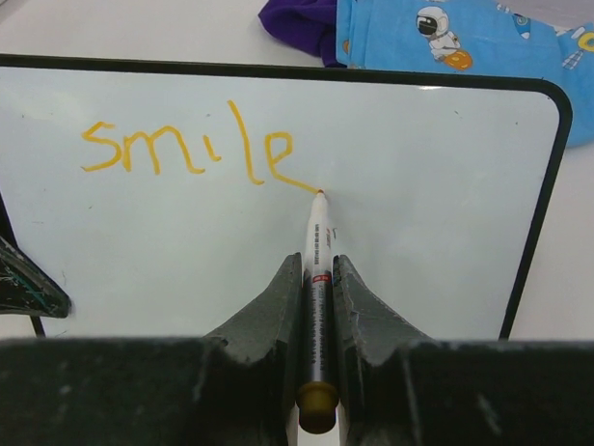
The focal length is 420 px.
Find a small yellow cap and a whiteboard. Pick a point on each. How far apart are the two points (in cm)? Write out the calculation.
Small yellow cap: pixel (317, 397), depth ≈ 8.8 cm
Whiteboard: pixel (161, 234), depth ≈ 23.4 cm
Gap in the image plane ≈ 9.4 cm
Depth gap = 23.4 − 8.8 = 14.6 cm
Total distance = √(gap in the image plane² + depth gap²) = √(9.4² + 14.6²) = 17.4 cm
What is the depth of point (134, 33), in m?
0.48
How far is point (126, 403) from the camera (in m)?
0.03
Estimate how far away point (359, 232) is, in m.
0.23
